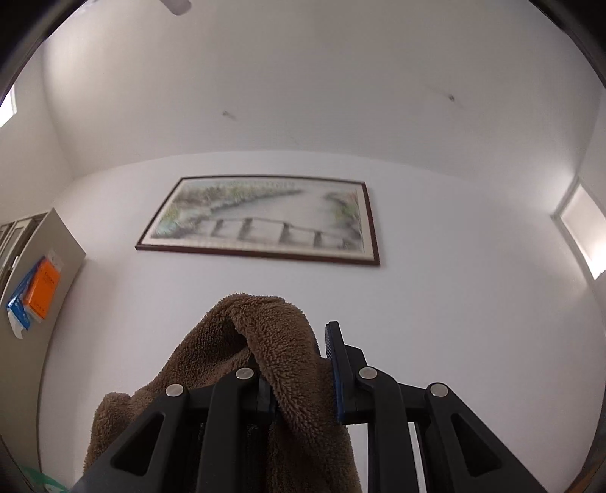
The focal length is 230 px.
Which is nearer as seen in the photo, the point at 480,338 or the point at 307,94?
the point at 480,338

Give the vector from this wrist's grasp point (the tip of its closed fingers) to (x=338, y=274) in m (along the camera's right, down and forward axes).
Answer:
(0.150, 0.030, 0.861)

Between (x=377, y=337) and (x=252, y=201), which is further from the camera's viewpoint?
(x=252, y=201)

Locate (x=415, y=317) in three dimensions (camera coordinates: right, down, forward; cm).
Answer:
(46.1, 23.6, 85.8)

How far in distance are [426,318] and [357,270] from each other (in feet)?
1.207

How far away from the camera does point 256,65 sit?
1.168 m

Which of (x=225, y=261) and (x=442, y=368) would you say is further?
(x=225, y=261)

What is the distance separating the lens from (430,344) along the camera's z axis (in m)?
0.779

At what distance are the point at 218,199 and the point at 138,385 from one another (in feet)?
3.602

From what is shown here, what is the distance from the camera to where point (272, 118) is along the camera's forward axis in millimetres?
1501

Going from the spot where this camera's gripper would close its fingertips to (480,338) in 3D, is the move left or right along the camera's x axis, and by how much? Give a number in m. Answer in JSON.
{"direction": "right", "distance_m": 0.780}

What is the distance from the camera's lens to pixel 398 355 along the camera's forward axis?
75.7 cm

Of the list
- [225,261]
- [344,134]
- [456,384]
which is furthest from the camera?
[344,134]

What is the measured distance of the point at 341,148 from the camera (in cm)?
161.8

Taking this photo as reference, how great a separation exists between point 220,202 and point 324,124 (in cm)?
92.0

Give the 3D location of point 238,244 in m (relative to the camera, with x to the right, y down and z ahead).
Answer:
(-0.305, -0.070, 1.098)

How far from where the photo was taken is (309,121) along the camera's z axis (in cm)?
148.5

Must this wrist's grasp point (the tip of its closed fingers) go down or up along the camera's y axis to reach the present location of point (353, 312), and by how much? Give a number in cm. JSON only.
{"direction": "down", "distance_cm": 16.9}

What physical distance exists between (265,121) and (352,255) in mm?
1226

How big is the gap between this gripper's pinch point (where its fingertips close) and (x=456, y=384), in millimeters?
904

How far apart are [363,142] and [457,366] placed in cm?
153.6

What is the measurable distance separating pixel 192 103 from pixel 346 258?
169.0 cm

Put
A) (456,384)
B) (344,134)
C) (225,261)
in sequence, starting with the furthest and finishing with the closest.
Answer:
(344,134), (225,261), (456,384)

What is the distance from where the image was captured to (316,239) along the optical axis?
111.9 cm

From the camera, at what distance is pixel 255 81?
1273 mm

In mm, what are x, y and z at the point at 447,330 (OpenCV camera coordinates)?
(603, 298, 809)

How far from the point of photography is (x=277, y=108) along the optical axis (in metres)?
1.432
